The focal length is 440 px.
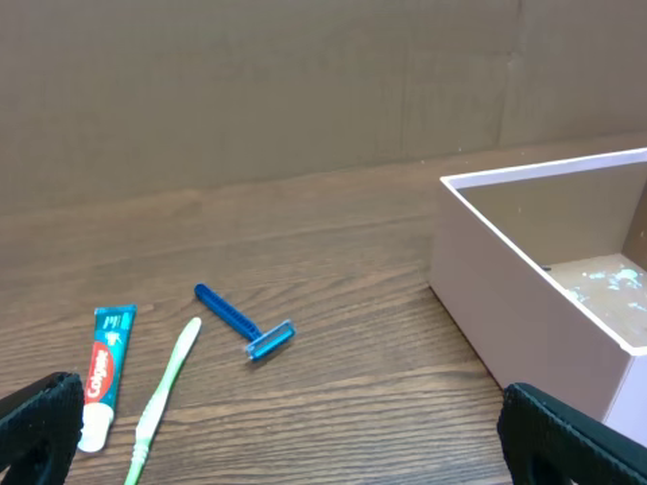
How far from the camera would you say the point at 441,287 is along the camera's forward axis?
14.64 inches

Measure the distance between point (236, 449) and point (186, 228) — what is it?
11.88 inches

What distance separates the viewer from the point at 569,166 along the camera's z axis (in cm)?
35.6

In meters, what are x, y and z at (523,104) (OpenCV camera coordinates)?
(0.276, -0.191, 0.627)

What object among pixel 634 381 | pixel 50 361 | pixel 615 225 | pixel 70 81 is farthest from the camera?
pixel 70 81

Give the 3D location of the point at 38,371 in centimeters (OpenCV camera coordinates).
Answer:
(-22.3, 10.1, 32.3)

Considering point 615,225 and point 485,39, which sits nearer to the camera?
point 615,225

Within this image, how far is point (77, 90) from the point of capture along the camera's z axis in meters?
0.502

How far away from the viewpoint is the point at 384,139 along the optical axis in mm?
613

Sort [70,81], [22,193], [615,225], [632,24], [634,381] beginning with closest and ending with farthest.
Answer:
1. [634,381]
2. [615,225]
3. [70,81]
4. [22,193]
5. [632,24]

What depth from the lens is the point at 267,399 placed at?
0.295 m

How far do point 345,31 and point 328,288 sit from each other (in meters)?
0.326

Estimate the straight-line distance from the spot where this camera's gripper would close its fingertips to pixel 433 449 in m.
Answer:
0.202

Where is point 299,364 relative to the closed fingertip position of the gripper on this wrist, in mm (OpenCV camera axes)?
(-9, 56, 227)

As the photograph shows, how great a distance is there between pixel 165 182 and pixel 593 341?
0.521 meters

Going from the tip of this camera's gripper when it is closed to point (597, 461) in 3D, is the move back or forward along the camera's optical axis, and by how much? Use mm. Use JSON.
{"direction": "back", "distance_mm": 25}

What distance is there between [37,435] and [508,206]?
0.357 meters

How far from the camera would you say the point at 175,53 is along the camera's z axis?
50.4 cm

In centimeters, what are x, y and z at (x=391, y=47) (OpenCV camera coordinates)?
(8.4, -24.2, 55.1)

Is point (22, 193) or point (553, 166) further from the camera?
point (22, 193)

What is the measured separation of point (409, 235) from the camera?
18.37 inches

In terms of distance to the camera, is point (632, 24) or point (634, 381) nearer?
point (634, 381)

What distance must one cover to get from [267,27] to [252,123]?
0.115m

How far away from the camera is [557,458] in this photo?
0.079 metres

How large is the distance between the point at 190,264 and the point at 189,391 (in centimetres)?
16.5

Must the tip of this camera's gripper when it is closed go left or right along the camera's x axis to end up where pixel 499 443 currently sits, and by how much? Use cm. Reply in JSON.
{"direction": "right", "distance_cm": 11.1}

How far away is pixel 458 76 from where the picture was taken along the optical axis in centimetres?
58.8
